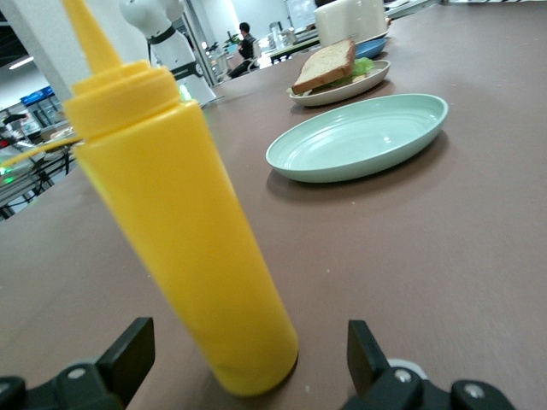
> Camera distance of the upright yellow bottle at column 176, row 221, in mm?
The depth is 112 mm.
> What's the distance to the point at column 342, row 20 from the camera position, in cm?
Somewhere near 110.2 cm.
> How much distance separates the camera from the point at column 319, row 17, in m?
About 1.117 m.
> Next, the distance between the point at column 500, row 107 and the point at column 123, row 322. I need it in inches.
It comes to 16.2 in.
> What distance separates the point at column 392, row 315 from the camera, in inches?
Maybe 6.8 in.
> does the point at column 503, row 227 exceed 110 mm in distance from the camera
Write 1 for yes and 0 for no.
1
